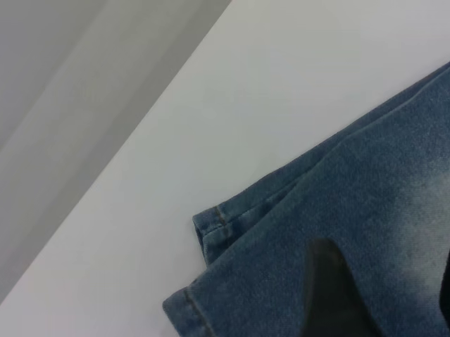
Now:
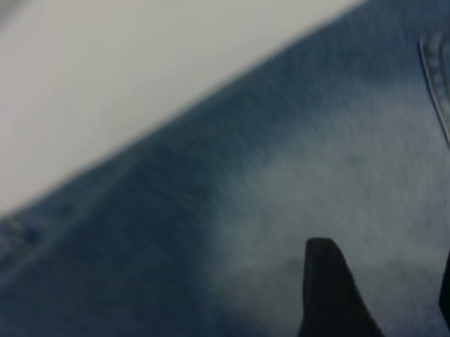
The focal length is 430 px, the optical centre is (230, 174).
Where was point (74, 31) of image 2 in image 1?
[257, 55]
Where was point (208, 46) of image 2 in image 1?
[378, 62]
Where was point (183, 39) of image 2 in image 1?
[354, 57]
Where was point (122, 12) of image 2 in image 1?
[297, 36]
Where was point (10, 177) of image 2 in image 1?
[214, 176]
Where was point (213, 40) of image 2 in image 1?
[382, 56]
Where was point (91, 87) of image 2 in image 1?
[274, 102]
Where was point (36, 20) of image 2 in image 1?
[225, 47]
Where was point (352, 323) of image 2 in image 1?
on the gripper
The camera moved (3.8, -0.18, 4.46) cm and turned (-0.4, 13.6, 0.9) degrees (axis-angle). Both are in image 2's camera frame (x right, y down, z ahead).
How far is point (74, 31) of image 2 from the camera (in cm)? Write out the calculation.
Same point in image 1: (257, 55)
Lens distortion: small
Without the rotation = (257, 55) rotated by (0.4, -13.6, -0.9) degrees = (152, 50)
Parallax in x = 152 - 74 = 78 px
Pixels from centre = 152 - 230 = -78 px
Depth = (focal length * move right - pixels from centre * move ahead) / parallax = (430 * 3.8 - (-78) * 4.46) / 78 = (1634 - (-347.88)) / 78 = 1981.88 / 78 = 25.4 cm
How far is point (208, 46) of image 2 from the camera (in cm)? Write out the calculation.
Same point in image 1: (378, 62)
Lens distortion: small
Without the rotation = (378, 62) rotated by (0.4, -13.6, -0.9) degrees = (269, 63)
Parallax in x = 269 - 208 = 61 px
Pixels from centre = 269 - 230 = 39 px
Depth = (focal length * move right - pixels from centre * move ahead) / parallax = (430 * 3.8 - 39 * 4.46) / 61 = (1634 - 173.94) / 61 = 1460.06 / 61 = 23.9 cm
